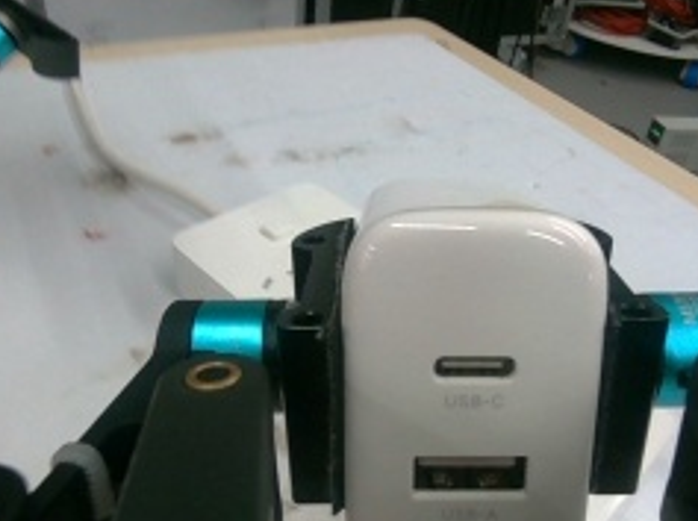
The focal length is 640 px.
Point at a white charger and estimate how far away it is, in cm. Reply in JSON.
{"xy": [475, 284], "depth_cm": 8.0}
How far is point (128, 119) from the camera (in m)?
0.43
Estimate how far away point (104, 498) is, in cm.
7.3
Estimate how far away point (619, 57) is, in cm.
267.5
